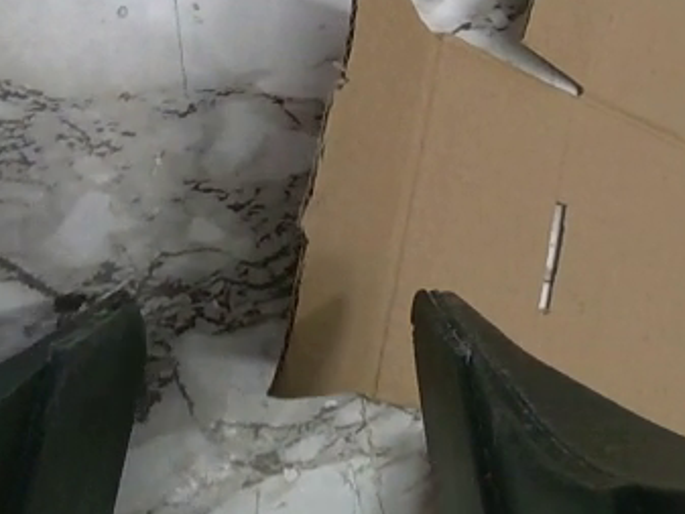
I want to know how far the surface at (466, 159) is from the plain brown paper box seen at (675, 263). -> The distance is about 94 mm.
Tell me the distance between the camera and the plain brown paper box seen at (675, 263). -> That's 253 mm.
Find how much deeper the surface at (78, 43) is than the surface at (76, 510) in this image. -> It's 37 mm farther away.
